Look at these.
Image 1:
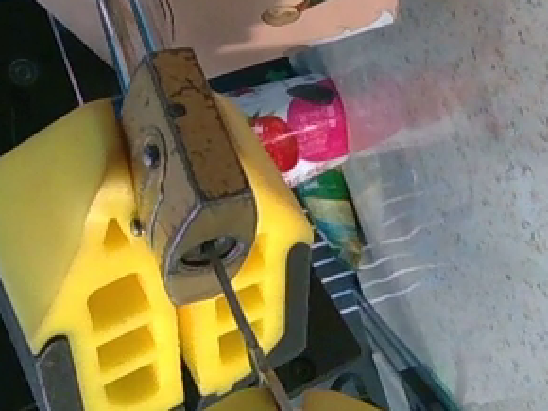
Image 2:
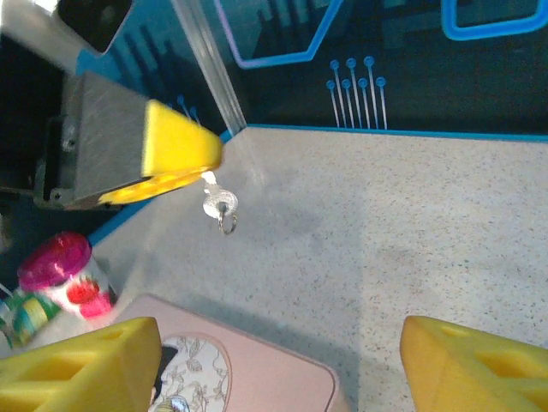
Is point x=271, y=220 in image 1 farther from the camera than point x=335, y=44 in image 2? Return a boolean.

false

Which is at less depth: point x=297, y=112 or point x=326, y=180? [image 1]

point x=297, y=112

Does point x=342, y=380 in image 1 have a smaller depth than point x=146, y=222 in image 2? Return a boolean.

true

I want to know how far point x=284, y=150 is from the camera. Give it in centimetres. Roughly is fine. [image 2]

about 71 cm

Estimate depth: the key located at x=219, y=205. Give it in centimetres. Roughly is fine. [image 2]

about 17 cm

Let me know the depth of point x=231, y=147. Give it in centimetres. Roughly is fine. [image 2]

about 82 cm

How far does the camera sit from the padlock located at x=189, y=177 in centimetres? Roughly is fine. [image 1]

about 9 cm

